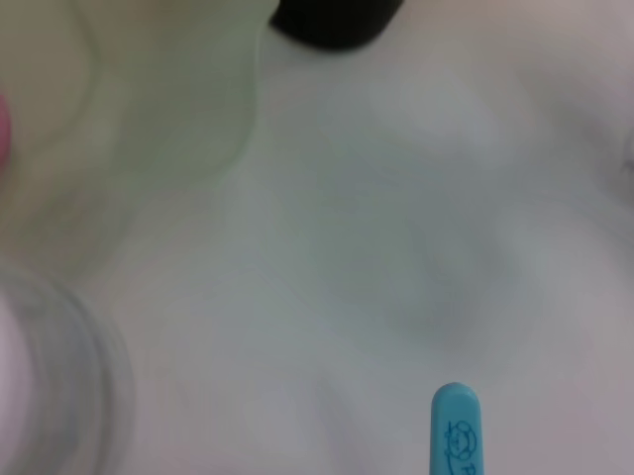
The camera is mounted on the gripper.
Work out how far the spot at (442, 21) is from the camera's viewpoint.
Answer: 323 millimeters
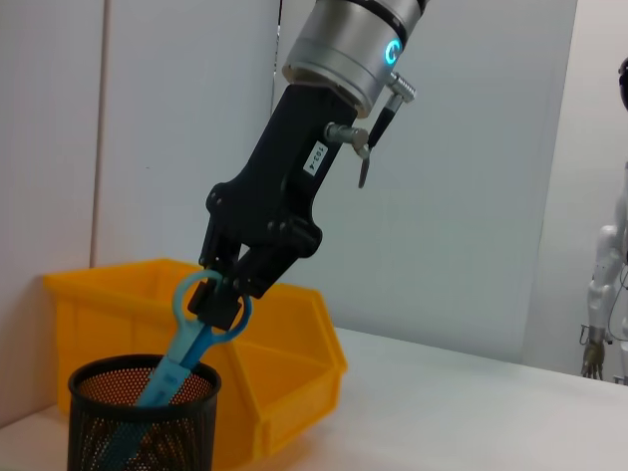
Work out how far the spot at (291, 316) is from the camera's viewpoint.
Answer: 529 millimeters
